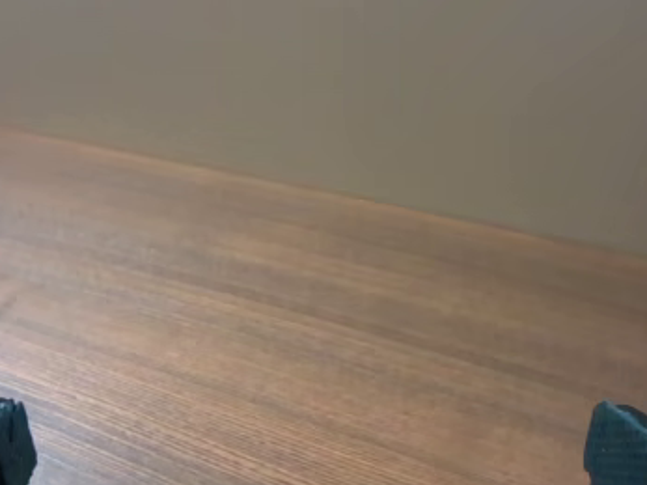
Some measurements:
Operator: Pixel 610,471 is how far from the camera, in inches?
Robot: Approximately 3.6 inches.
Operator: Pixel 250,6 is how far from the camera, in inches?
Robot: Approximately 23.7 inches.
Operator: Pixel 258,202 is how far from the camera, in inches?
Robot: Approximately 24.7 inches.
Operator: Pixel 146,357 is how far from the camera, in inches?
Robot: Approximately 15.9 inches.
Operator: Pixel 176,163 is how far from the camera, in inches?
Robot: Approximately 28.0 inches.
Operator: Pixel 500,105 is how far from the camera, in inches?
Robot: Approximately 22.0 inches.
